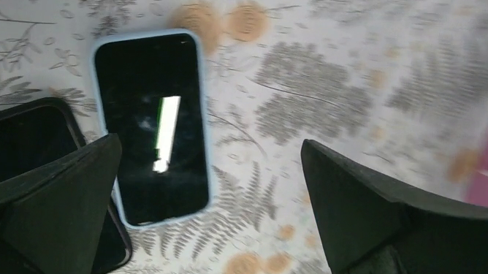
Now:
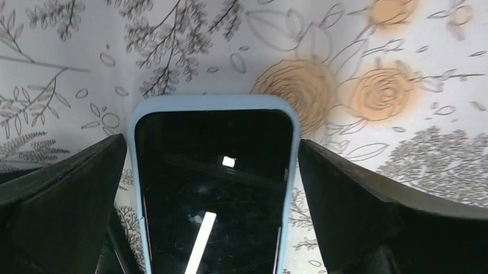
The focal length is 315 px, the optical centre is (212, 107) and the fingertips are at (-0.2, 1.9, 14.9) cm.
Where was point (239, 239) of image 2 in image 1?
[177, 136]
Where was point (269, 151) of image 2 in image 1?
[186, 65]
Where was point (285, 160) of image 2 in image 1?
[194, 70]
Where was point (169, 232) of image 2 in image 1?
[126, 140]
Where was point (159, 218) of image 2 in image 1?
[118, 130]
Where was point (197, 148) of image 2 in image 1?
[137, 68]
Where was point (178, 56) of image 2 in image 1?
[116, 8]
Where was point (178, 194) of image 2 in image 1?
[129, 106]
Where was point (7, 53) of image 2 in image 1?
out of view
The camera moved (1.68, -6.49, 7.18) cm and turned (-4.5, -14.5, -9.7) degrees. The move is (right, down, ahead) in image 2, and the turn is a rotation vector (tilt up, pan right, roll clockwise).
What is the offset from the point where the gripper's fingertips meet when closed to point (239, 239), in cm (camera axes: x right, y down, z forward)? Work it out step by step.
Same point in image 1: (177, 136)
Lens distortion: small
Corrected for the turn = (177, 136) rotated by (4.5, 14.5, 9.7) degrees = (255, 112)
Shift in y = 112 - 239 = -127 px
Pixels from centre = 112 - 107 = 5 px
Depth = (focal length * move down - pixels from centre * move ahead) / shift = (315 * (-6.49) - 5 * 7.18) / (-127) = (-2044.35 - 35.9) / (-127) = -2080.25 / (-127) = 16.4 cm
Right of the camera = (x - centre x) * depth / focal length = (239 - 212) * 16.4 / 315 = 1.4 cm
Down from the camera = (y - centre y) * depth / focal length = (239 - 107) * 16.4 / 315 = 6.9 cm
Offset = (right, down, depth) - fingertips = (1.4, 6.9, 16.4) - (-0.2, 1.9, 14.9) = (1.6, 5.0, 1.5) cm
Would the fingertips close on that exact spot? no
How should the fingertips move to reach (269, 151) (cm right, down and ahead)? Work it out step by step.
Same point in image 1: (186, 65)
Lens distortion: small
Corrected for the turn = (186, 65) rotated by (4.5, 14.5, 9.7) degrees = (276, 42)
Shift in y = 42 - 151 = -109 px
Pixels from centre = 42 - 107 = -65 px
Depth = (focal length * move down - pixels from centre * move ahead) / shift = (315 * (-6.49) - (-65) * 7.18) / (-109) = (-2044.35 - (-466.7)) / (-109) = -1577.65 / (-109) = 14.5 cm
Right of the camera = (x - centre x) * depth / focal length = (269 - 212) * 14.5 / 315 = 2.6 cm
Down from the camera = (y - centre y) * depth / focal length = (151 - 107) * 14.5 / 315 = 2.0 cm
Offset = (right, down, depth) - fingertips = (2.6, 2.0, 14.5) - (-0.2, 1.9, 14.9) = (2.8, 0.1, -0.4) cm
Would the fingertips close on that exact spot? maybe
